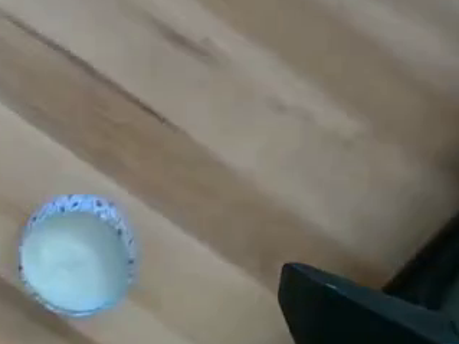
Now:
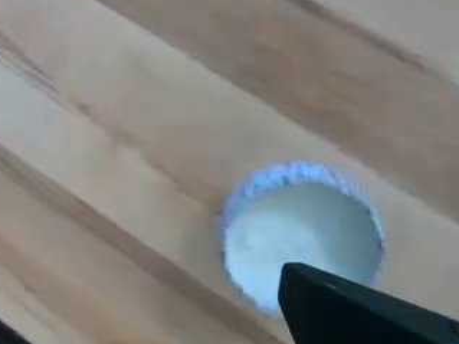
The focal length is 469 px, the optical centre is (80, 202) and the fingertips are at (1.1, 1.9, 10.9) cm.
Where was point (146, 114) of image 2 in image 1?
out of view
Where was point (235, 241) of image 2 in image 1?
[28, 257]
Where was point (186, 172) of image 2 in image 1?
[2, 197]
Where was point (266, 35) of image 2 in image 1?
[59, 89]
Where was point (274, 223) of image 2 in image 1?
[58, 243]
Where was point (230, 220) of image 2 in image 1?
[24, 241]
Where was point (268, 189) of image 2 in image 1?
[49, 217]
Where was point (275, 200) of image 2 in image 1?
[55, 226]
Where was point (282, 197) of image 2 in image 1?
[60, 224]
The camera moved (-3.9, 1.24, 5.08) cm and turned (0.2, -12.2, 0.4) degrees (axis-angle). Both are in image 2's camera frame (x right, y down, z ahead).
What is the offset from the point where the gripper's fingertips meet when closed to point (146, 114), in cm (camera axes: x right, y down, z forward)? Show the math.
Match in image 1: out of view, so can't triangulate
Depth by eye ≈ 22.9 cm
Right of the camera = (x - centre x) * depth / focal length = (146 - 80) * 22.9 / 469 = 3.2 cm
Down from the camera = (y - centre y) * depth / focal length = (114 - 202) * 22.9 / 469 = -4.3 cm
From the fingertips = (right, down, depth) - fingertips = (3.2, -4.3, 22.9) - (1.1, 1.9, 10.9) = (2.1, -6.2, 12.0) cm
Between the fingers? no
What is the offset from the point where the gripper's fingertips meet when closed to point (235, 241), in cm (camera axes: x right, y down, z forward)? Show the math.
Match in image 1: (28, 257)
Lens distortion: small
Corrected for the turn = (28, 257) rotated by (-0.2, 12.2, -0.4) degrees = (129, 259)
Shift in x = 129 - 235 = -106 px
Pixels from centre = 129 - 80 = 49 px
Depth = (focal length * move right - pixels from centre * move ahead) / shift = (469 * (-3.9) - 49 * 5.08) / (-106) = (-1829.1 - 248.92) / (-106) = -2078.02 / (-106) = 19.6 cm
Right of the camera = (x - centre x) * depth / focal length = (235 - 80) * 19.6 / 469 = 6.5 cm
Down from the camera = (y - centre y) * depth / focal length = (241 - 202) * 19.6 / 469 = 1.6 cm
From the fingertips = (right, down, depth) - fingertips = (6.5, 1.6, 19.6) - (1.1, 1.9, 10.9) = (5.4, -0.3, 8.7) cm
Between the fingers? no
